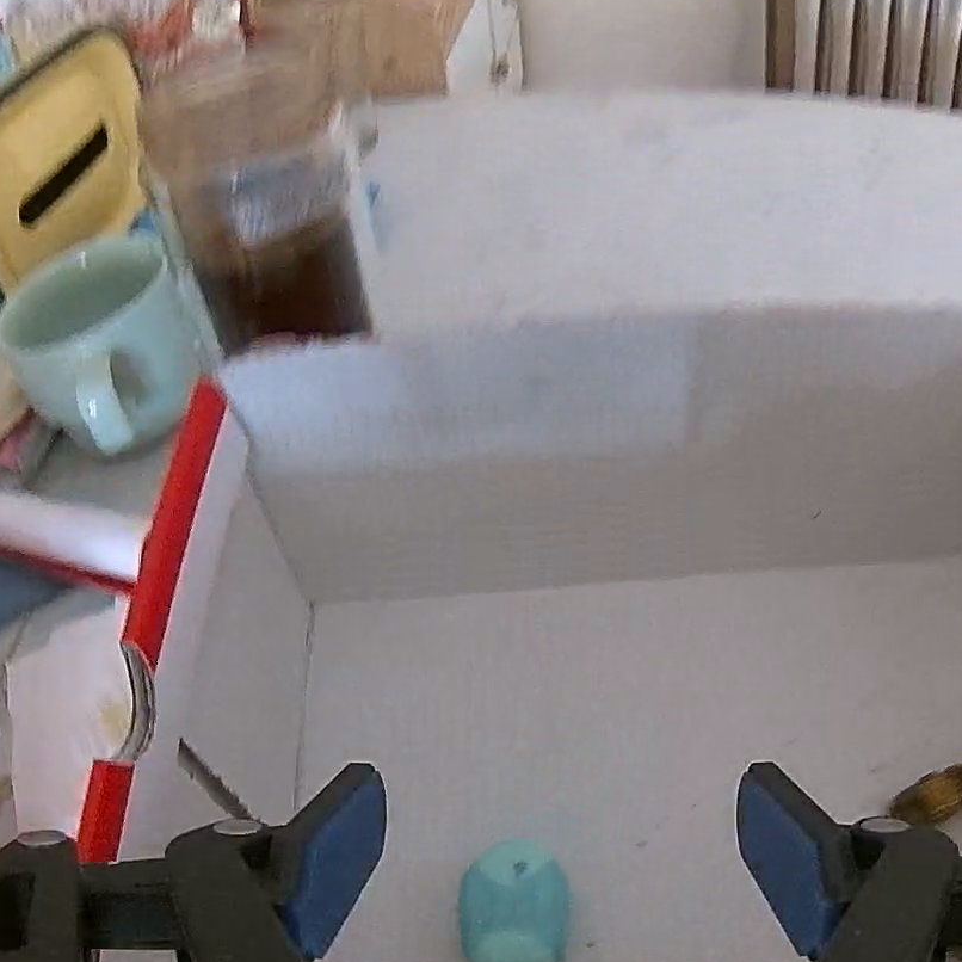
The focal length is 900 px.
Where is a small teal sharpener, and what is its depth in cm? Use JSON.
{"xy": [515, 896], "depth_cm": 22.8}
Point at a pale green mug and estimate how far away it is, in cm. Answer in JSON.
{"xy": [97, 335], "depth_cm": 31.2}
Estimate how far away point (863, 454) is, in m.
0.275
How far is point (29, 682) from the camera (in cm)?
30.2
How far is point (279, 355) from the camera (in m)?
0.237
